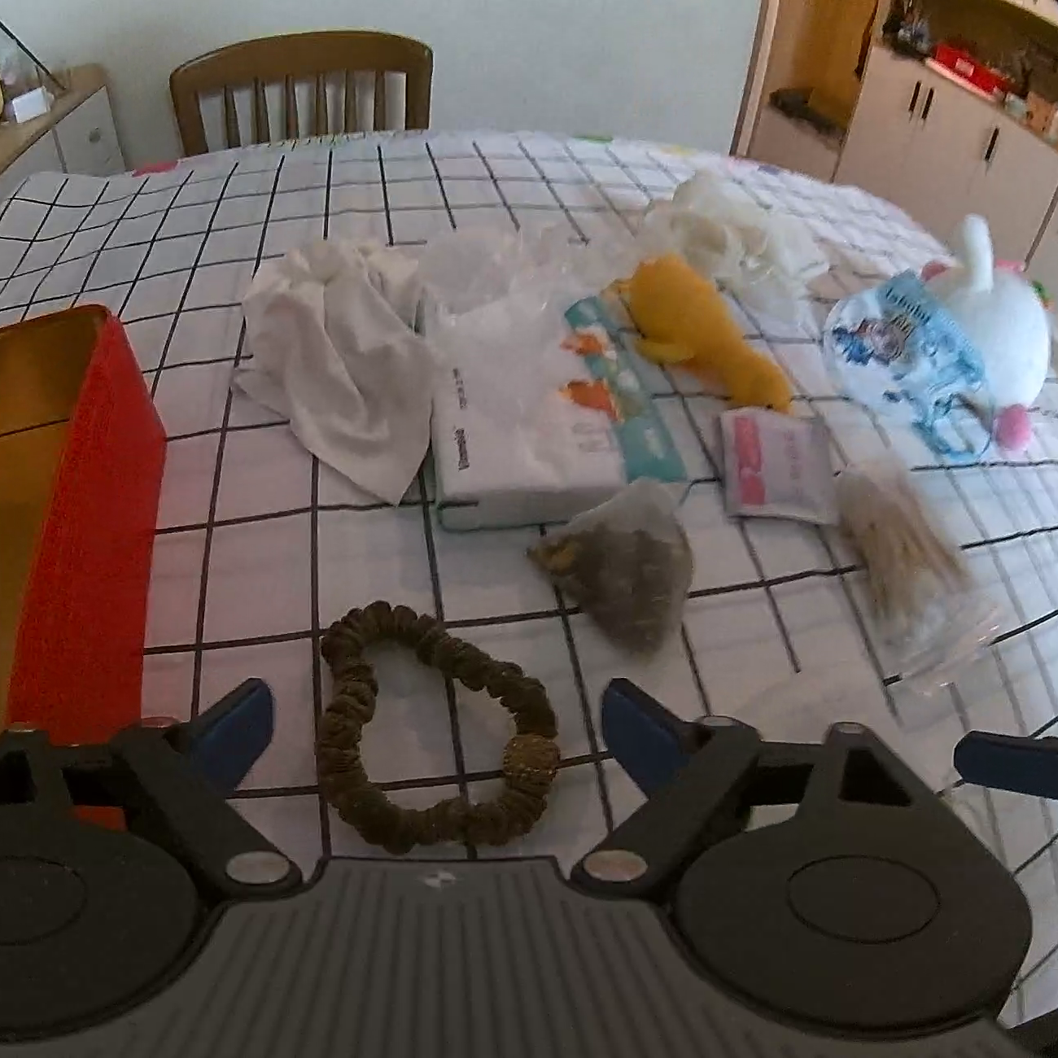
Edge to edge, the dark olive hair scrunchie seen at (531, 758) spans 63 mm.
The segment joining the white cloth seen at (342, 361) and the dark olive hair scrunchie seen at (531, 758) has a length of 164 mm.
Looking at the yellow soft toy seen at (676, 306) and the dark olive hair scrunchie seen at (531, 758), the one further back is the yellow soft toy.
